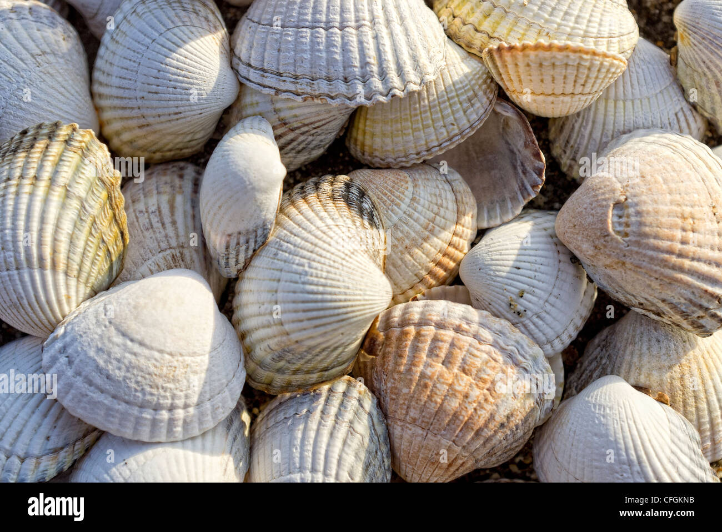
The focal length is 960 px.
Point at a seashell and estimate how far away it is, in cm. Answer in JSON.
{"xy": [313, 286], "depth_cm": 15.1}
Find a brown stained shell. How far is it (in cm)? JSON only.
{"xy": [452, 387], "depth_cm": 15.8}
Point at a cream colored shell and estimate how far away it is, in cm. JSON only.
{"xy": [148, 359], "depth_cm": 14.9}
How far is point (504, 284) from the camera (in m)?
0.16
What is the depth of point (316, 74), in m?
0.16
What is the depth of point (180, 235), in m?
0.16
